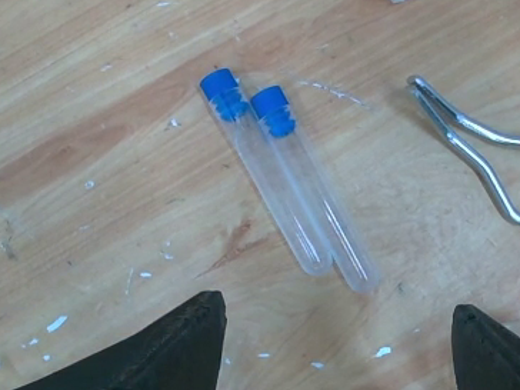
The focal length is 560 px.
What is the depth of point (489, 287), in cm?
22.3
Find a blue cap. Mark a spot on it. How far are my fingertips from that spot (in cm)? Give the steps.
Where the fingertips would meet: pixel (335, 313), depth: about 14.9 cm
Blue cap: pixel (270, 103), depth: about 20.6 cm
Forward = object depth - fingertip depth = 20.6 - 14.9 = 5.7 cm
Right of the fingertips: about -2.4 cm
Down from the fingertips: about -7.0 cm
Straight-line distance = sqrt(forward^2 + right^2 + down^2) = sqrt(5.7^2 + (-2.4)^2 + (-7.0)^2) = 9.3 cm
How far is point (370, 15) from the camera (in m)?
0.22
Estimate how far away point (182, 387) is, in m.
0.11
